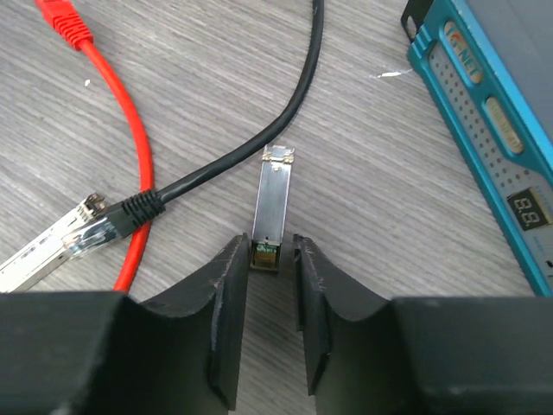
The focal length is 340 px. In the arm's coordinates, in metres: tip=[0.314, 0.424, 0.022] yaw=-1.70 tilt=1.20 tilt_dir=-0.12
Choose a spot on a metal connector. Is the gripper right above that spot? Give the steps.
Metal connector: at (47, 252)
Where the gripper would land: (271, 248)
Gap right in the picture: about -0.097 m
Gap up in the picture: about -0.004 m
Picture right, in the arm's axes = (cos(yaw), sin(yaw)) = (cos(-1.70), sin(-1.70)) = (-0.129, -0.992)
Picture up, in the arm's axes = (-sin(yaw), cos(yaw)) = (0.992, -0.129)
Move = gap right * picture right + gap up * picture up = -0.097 * (-0.129, -0.992) + (-0.004) * (0.992, -0.129) = (0.009, 0.097) m
Goal = tip + move = (0.314, 0.424) + (0.009, 0.097) = (0.323, 0.521) m
Length of the move = sqrt(0.009^2 + 0.097^2) = 0.097 m
Lined up (within 0.02 m)? 0.097 >= 0.02, so no
